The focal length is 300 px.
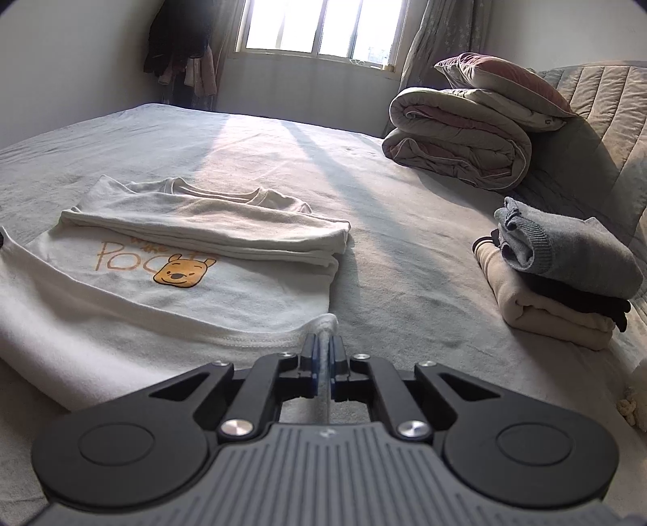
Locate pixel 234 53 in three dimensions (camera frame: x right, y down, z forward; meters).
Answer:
(-0.782, -1.843, 2.011)

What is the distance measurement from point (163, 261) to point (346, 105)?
235.2cm

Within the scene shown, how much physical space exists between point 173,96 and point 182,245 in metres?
2.568

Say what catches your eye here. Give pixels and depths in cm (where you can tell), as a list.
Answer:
- window (316, 28)
- duvet (457, 137): 81.8 cm
- folded clothes (562, 275): 22.0 cm

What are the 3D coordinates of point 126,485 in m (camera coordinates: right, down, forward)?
(-0.036, 0.039, 0.034)

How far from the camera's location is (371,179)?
619 millimetres

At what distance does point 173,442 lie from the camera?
48mm

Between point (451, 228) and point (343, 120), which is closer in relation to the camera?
point (451, 228)

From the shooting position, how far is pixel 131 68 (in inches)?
63.12

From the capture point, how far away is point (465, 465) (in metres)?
0.043

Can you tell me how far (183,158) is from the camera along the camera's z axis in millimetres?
562

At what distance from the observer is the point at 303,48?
2.072 m

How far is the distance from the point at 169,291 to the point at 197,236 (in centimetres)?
8.2

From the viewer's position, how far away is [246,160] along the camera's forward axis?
1.980 ft

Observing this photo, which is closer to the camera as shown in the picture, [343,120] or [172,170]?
[172,170]

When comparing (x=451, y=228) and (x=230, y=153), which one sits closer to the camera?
(x=451, y=228)

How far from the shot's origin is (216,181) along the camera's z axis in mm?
463

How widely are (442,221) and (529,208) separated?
0.190 m
